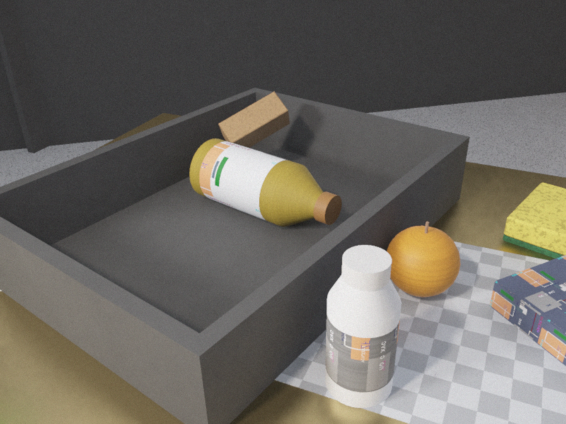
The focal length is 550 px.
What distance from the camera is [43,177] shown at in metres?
0.521

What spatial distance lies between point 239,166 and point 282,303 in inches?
8.74

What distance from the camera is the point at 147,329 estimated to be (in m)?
0.341

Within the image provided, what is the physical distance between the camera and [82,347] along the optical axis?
0.424 meters

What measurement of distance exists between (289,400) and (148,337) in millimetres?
109

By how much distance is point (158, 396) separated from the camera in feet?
1.225

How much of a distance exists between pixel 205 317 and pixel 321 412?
12.9 cm

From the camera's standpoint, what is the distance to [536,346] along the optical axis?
0.420 metres

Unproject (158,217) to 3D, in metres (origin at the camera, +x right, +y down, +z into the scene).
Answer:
(-0.134, 0.006, 0.593)

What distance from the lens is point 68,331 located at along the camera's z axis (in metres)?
0.428

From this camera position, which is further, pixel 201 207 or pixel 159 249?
pixel 201 207

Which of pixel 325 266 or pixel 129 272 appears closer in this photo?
pixel 325 266

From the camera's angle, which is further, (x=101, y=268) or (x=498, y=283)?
(x=101, y=268)

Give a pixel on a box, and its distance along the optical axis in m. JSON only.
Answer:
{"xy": [256, 121], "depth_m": 0.623}

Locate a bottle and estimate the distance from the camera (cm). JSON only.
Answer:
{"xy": [362, 328], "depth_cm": 33.8}

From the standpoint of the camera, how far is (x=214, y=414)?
13.61 inches

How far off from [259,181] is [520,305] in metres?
0.258

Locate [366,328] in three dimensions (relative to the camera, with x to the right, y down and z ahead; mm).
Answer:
(51, 71, 337)

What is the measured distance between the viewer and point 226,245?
54.3cm
